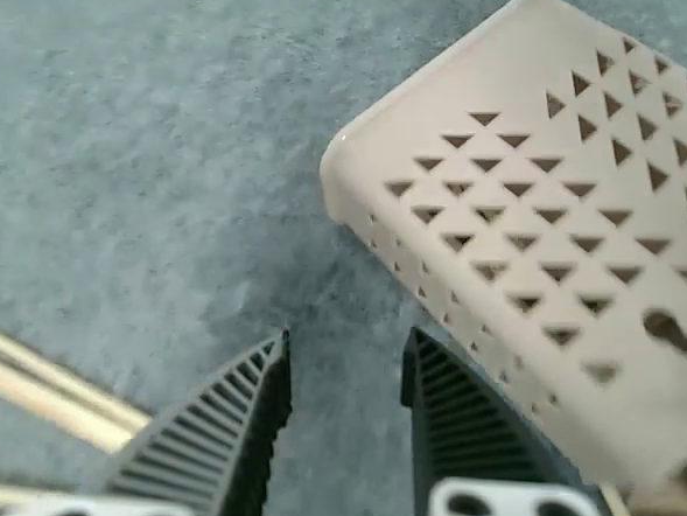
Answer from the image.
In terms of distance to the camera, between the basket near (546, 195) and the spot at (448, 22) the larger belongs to the spot at (448, 22).
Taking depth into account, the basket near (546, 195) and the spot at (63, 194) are 25.3cm apart.
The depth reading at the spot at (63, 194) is 29.5cm.
